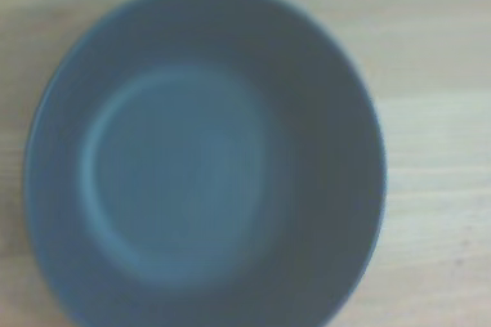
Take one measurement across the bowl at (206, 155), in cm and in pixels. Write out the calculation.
Physical span ≈ 12.6 cm
Edges: (25, 168), (384, 168)
Apparent span = 384 - 25 = 359 px
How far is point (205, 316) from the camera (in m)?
0.286
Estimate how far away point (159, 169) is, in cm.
30.7
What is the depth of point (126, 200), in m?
0.303
